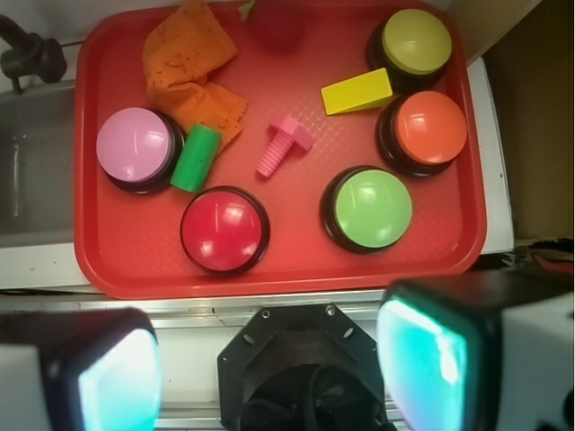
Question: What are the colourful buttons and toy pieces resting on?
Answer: They are resting on a red plastic tray.

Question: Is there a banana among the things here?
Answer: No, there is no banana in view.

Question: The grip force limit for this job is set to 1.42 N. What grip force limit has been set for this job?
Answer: The grip force limit is set to 1.42 N.

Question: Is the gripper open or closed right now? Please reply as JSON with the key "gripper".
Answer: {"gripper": "open"}

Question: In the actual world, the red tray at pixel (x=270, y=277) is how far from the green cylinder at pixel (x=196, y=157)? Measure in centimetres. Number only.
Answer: 13.3

